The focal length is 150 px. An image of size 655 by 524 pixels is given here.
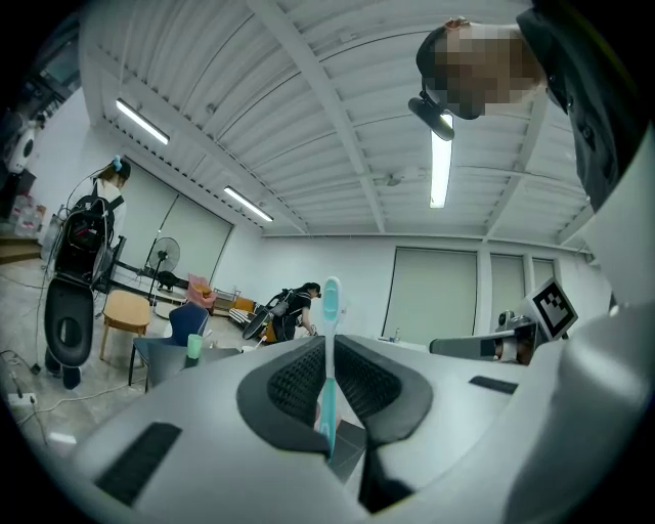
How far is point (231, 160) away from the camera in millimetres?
2029

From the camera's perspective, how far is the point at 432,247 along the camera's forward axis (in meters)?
2.670

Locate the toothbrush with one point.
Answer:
(330, 337)

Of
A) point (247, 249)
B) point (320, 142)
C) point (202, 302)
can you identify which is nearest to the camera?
point (320, 142)

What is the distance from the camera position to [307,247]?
399.5cm

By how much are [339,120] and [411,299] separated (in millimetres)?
2871

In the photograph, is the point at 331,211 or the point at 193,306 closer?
the point at 193,306

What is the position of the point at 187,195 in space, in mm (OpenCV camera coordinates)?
(-3348, -1586, 2819)

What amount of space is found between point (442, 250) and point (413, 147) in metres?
2.057

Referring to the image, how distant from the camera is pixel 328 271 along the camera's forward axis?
348.7cm

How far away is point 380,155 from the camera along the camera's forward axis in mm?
1587

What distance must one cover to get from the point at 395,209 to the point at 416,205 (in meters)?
0.353

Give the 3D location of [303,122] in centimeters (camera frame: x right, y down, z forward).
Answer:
(-26.3, -156.3, 137.8)

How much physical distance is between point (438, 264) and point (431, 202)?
1.473 meters

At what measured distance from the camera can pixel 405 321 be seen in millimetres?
2514

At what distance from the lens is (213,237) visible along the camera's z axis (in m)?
3.716

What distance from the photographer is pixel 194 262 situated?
3.355 m
